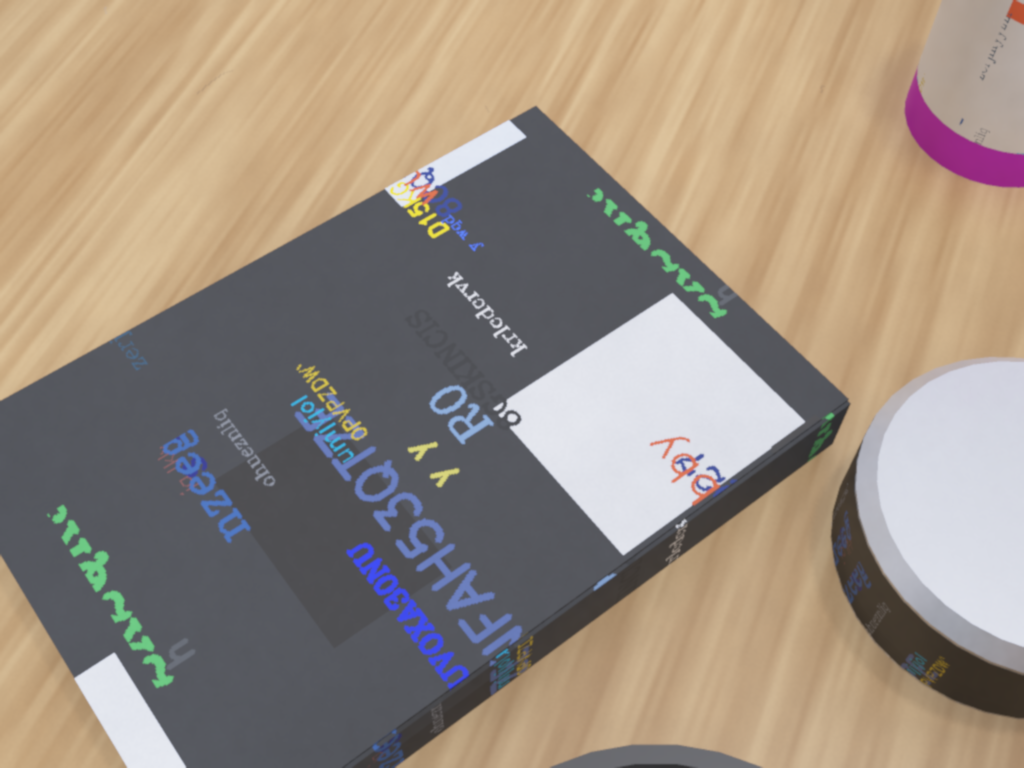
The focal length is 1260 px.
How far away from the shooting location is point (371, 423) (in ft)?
1.045

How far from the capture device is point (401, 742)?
0.928 feet

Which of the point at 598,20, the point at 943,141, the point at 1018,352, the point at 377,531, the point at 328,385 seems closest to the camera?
the point at 377,531

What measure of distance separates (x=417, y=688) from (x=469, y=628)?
1.8 cm

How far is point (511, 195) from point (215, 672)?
0.156 metres

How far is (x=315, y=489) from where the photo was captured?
0.308 metres

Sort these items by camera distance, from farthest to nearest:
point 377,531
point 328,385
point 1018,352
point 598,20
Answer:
point 598,20
point 1018,352
point 328,385
point 377,531

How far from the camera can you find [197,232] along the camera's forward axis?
0.379 metres

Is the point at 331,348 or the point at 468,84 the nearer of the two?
the point at 331,348

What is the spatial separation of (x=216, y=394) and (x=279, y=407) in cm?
1.7

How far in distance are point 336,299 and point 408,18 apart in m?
0.138

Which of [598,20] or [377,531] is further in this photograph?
[598,20]

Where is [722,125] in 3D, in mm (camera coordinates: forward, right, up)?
(405, 68, 83)

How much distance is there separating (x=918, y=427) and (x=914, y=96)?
0.142 metres

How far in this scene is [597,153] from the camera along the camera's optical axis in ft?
1.306

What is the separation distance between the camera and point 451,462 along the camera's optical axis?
31.3cm

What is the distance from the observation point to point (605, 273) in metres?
0.345

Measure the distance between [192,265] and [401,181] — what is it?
0.222ft

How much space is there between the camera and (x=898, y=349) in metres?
0.359

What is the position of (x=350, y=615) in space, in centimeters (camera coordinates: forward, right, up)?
(29.1, -3.7, -5.3)

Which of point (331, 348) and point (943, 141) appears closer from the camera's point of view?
point (331, 348)

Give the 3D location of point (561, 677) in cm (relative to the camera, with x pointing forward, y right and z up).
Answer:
(30.6, 1.2, -7.1)

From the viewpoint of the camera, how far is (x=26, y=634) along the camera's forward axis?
0.310 m
